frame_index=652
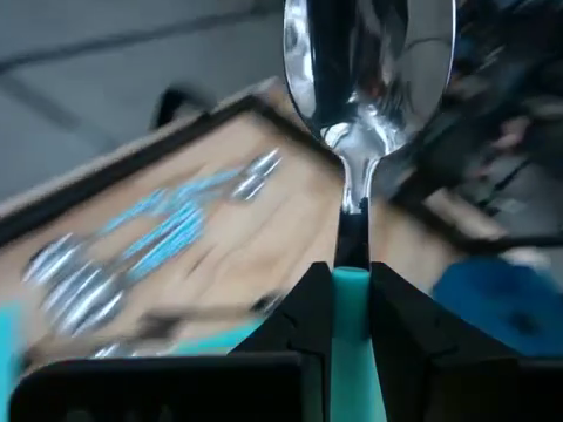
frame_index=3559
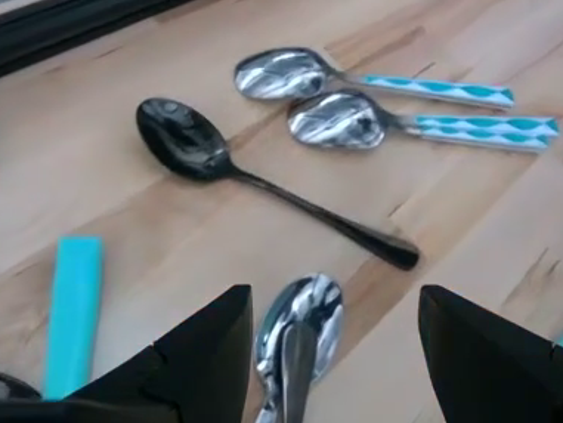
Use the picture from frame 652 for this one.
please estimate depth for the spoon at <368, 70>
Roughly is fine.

4 inches

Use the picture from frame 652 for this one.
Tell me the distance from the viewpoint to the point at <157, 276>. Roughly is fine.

17 inches

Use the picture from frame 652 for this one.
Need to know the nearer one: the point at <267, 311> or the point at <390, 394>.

the point at <390, 394>

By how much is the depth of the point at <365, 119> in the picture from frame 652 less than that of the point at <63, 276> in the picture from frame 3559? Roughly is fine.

5 inches

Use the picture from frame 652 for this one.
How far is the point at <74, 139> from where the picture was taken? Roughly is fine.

68 inches

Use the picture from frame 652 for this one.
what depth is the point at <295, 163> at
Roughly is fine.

27 inches

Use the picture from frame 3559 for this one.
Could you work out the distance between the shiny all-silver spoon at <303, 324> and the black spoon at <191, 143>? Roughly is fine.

4 inches

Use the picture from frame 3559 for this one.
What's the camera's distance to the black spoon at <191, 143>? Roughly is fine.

10 inches

